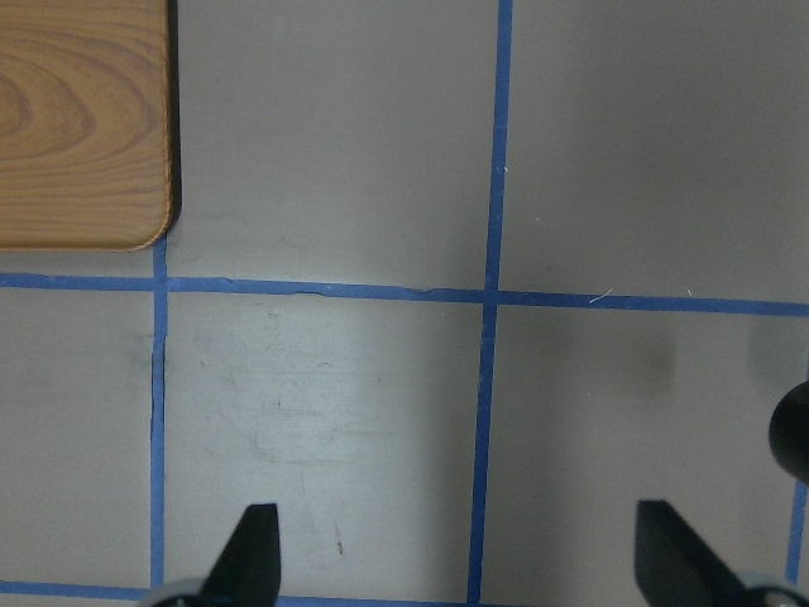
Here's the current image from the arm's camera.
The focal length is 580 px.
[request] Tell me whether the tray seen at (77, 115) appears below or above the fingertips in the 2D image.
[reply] Above
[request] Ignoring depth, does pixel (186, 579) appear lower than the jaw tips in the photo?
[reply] Yes
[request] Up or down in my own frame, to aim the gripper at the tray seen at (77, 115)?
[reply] Up
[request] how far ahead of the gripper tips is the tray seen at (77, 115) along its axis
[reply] Roughly 27.3cm
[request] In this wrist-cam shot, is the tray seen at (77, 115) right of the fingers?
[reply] No
